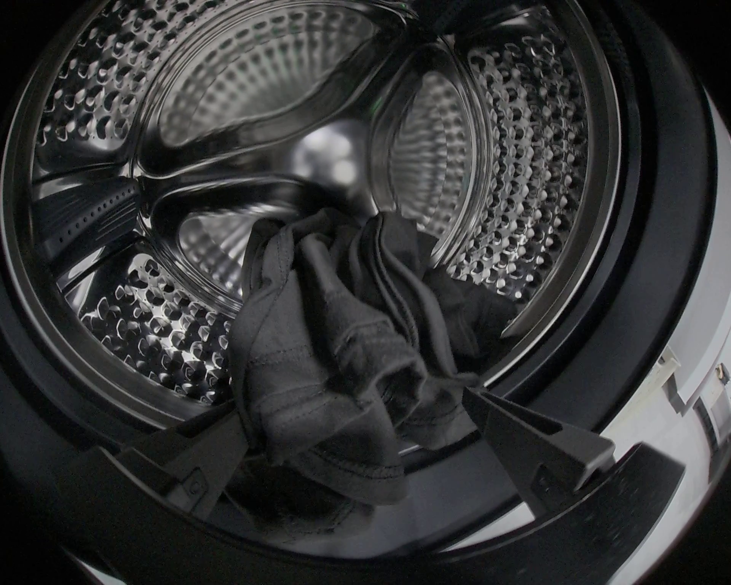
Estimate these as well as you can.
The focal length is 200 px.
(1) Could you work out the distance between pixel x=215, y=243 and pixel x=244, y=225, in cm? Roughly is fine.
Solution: I'd say 5cm.
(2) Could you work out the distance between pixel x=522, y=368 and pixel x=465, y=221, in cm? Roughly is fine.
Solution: I'd say 26cm.
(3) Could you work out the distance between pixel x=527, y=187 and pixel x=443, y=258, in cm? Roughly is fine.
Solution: I'd say 17cm.
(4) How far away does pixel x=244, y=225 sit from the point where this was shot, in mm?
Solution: Estimated at 210mm.
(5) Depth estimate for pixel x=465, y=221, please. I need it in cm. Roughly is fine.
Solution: That's 30cm.
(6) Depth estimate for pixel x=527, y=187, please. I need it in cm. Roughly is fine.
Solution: I'd say 19cm.
